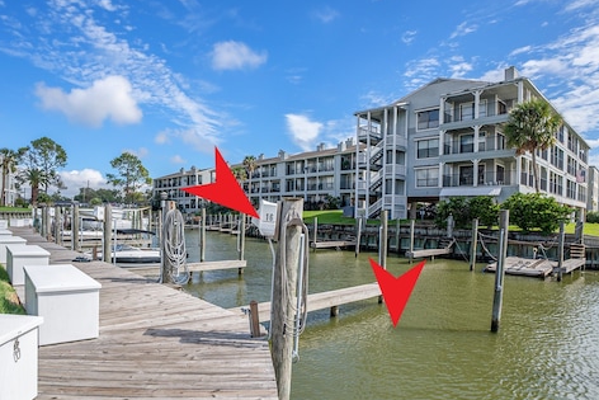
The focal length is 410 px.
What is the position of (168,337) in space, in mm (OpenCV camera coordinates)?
(-1852, 1936, 5565)

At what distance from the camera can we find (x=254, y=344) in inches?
214

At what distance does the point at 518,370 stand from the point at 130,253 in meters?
16.7

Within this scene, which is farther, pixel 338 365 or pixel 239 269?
pixel 239 269

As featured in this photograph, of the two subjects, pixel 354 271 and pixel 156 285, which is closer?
pixel 156 285

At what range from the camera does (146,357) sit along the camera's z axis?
470 cm

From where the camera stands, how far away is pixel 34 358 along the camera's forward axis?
3419 mm

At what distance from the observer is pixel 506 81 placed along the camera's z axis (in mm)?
37603

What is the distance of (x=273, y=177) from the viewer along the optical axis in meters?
70.2

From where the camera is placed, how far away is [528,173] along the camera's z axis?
3919 centimetres

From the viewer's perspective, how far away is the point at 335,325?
12.3 meters

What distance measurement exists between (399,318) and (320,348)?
4.03 m

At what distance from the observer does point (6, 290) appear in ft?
24.4

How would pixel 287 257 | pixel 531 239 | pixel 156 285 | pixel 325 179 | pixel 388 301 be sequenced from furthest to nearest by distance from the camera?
pixel 325 179 → pixel 531 239 → pixel 388 301 → pixel 156 285 → pixel 287 257

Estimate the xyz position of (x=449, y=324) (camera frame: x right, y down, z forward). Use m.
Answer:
(4.56, 3.82, 12.80)

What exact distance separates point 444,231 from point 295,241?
30172 mm

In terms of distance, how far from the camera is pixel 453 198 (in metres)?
35.4

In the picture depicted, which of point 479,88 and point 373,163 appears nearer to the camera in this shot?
point 479,88

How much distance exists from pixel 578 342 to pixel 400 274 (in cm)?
1255

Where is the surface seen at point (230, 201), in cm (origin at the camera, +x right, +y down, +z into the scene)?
(-130, 3, 759)

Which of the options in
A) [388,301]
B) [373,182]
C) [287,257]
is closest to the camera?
[287,257]

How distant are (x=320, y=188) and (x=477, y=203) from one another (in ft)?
103

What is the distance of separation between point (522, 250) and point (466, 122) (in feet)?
50.0
